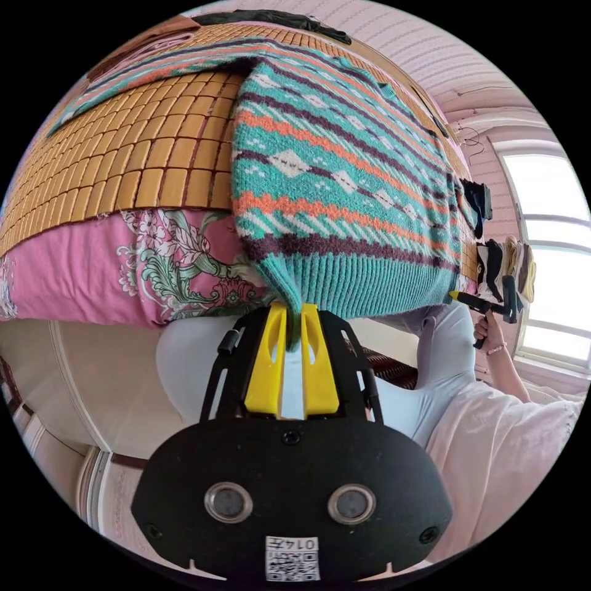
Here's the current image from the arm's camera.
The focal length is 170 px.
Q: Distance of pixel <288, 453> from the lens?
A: 4.1 centimetres
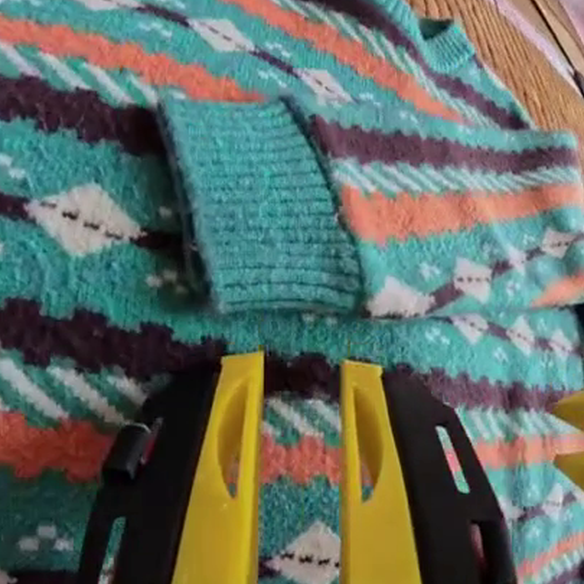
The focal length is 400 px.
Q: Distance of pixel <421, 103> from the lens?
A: 29.7 centimetres
